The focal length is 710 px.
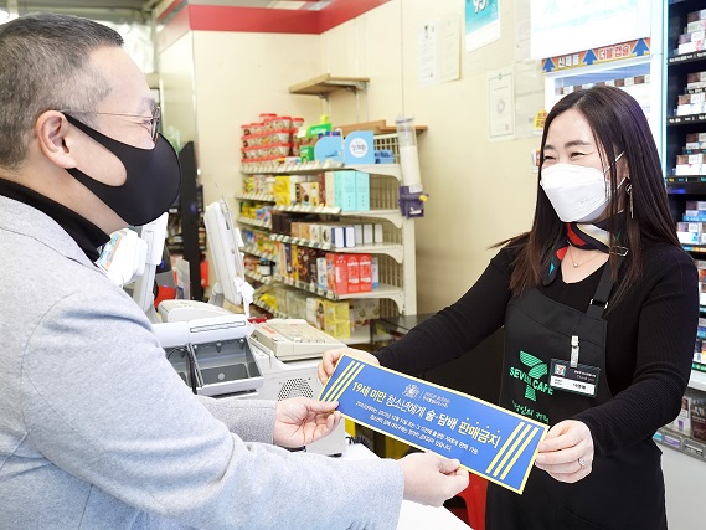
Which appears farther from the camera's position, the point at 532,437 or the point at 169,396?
the point at 532,437

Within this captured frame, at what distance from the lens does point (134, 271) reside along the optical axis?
2.51m

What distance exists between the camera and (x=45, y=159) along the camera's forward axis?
1.10 m

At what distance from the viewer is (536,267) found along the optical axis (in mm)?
1985

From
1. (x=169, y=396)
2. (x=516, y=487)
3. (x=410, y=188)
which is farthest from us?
(x=410, y=188)

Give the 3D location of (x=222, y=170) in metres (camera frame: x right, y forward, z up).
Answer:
(-1.47, 8.00, 1.06)

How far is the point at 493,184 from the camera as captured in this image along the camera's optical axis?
495 cm

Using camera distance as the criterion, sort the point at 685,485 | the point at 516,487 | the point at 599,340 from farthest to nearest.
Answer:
the point at 685,485 → the point at 599,340 → the point at 516,487

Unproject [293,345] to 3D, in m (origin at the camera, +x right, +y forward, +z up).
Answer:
(-0.23, 2.73, -0.31)

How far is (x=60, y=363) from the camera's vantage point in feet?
3.05

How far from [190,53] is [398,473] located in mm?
7332

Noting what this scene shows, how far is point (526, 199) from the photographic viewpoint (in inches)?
181

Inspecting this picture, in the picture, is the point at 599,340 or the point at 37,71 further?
the point at 599,340

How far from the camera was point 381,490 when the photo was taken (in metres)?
1.20

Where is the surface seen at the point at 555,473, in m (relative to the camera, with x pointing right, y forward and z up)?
(0.42, 1.46, -0.43)

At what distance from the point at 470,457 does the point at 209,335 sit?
4.27ft

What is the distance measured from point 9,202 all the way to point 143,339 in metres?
0.29

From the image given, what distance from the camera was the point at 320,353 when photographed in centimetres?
278

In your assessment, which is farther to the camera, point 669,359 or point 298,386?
point 298,386

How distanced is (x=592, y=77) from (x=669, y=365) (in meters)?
2.56

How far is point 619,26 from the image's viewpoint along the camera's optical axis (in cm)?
327

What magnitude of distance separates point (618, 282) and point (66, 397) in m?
1.35

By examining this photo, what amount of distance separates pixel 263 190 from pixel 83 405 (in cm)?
621
